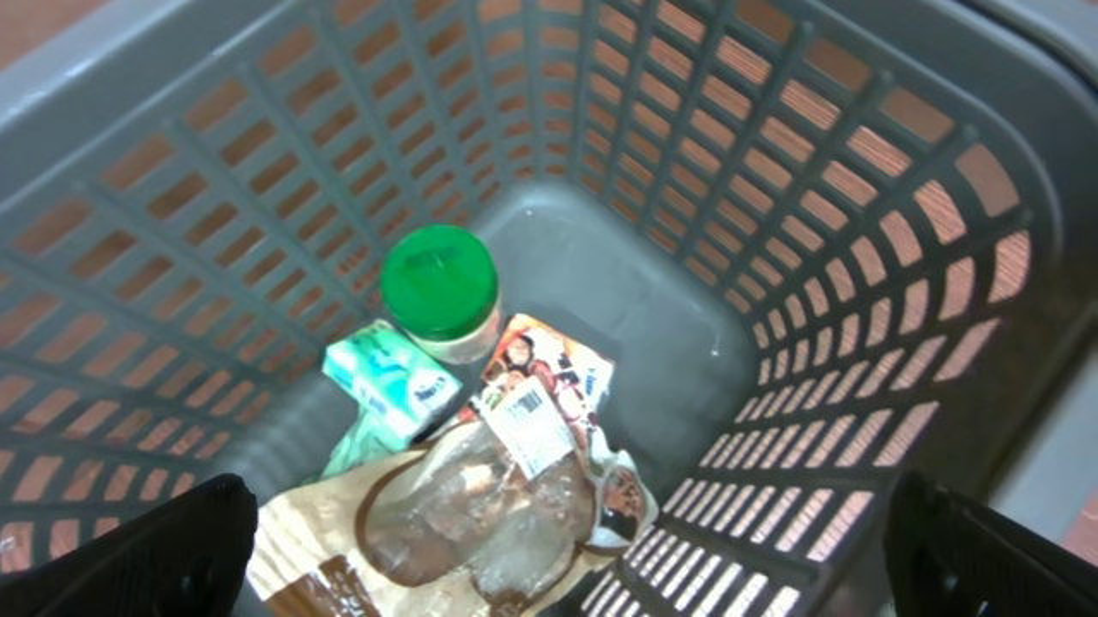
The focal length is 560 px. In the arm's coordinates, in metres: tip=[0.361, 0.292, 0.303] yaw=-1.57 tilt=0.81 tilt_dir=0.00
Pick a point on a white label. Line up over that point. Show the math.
White label: at (524, 420)
Where the gripper would land: (548, 512)
Error right in the image ≈ -0.015 m
Error up in the image ≈ 0.051 m
Image right, in the arm's axes = (cos(yaw), sin(yaw)) = (cos(-1.57), sin(-1.57)) = (0.001, -1.000)
Image up, in the arm's axes = (-sin(yaw), cos(yaw)) = (1.000, 0.001)
Move = error right × image right + error up × image up = -0.015 × (0.001, -1.000) + 0.051 × (1.000, 0.001) = (0.051, 0.015) m
Target = tip + move = (0.361, 0.292) + (0.051, 0.015) = (0.412, 0.307) m
Distance to move = √(0.051² + 0.015²) = 0.053 m
Lined up already (within 0.02 m)? 0.053 ≥ 0.02, so no
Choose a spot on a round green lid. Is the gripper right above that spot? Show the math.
Round green lid: at (440, 280)
Where the gripper would land: (548, 512)
Error right in the image ≈ -0.064 m
Error up in the image ≈ 0.126 m
Image right, in the arm's axes = (cos(yaw), sin(yaw)) = (cos(-1.57), sin(-1.57)) = (0.001, -1.000)
Image up, in the arm's axes = (-sin(yaw), cos(yaw)) = (1.000, 0.001)
Move = error right × image right + error up × image up = -0.064 × (0.001, -1.000) + 0.126 × (1.000, 0.001) = (0.126, 0.064) m
Target = tip + move = (0.361, 0.292) + (0.126, 0.064) = (0.487, 0.356) m
Distance to move = √(0.126² + 0.064²) = 0.141 m
Lined up (within 0.02 m)? 0.141 ≥ 0.02, so no
